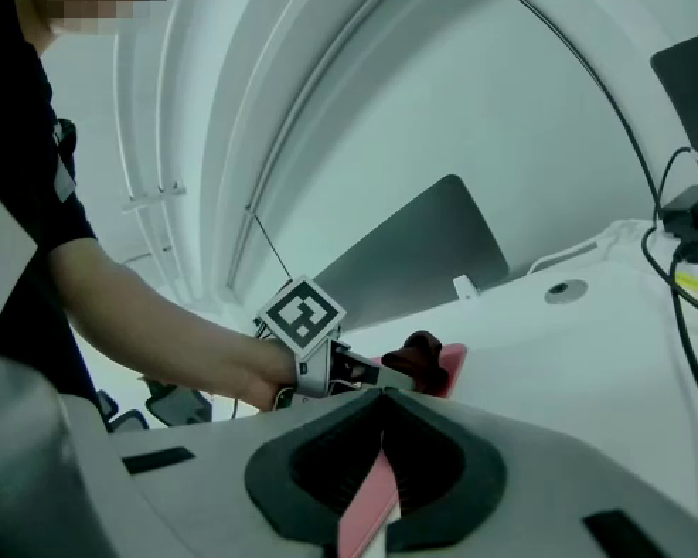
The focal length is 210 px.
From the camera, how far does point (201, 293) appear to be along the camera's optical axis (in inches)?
122.92

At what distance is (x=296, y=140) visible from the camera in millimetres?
972

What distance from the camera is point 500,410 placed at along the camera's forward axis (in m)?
0.155

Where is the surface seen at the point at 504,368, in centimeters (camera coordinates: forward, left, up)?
(19.6, -17.6, -10.6)

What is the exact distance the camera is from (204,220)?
1667 millimetres

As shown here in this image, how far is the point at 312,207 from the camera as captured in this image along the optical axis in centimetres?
108.5

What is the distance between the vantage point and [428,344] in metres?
0.248

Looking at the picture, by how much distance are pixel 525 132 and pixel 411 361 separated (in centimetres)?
64.1

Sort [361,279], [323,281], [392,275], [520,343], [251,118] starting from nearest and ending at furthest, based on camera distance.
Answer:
1. [520,343]
2. [392,275]
3. [361,279]
4. [323,281]
5. [251,118]

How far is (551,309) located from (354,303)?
1.827 ft

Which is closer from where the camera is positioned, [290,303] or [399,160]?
[290,303]

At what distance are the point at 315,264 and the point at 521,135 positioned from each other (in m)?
1.135

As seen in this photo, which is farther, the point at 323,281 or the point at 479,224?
the point at 323,281

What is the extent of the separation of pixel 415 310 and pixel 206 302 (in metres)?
3.751

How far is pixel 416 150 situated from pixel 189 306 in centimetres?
396.9

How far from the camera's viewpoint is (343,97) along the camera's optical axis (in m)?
0.705

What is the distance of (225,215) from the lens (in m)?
1.536

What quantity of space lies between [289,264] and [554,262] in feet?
4.715

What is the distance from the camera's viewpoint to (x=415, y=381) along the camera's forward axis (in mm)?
240

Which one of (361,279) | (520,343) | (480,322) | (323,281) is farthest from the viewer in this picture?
(323,281)

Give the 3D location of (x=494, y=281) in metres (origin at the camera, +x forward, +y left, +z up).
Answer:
(0.376, -0.297, -0.004)

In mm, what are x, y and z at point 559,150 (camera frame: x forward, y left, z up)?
(339, -526, 339)

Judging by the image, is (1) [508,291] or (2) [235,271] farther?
(2) [235,271]
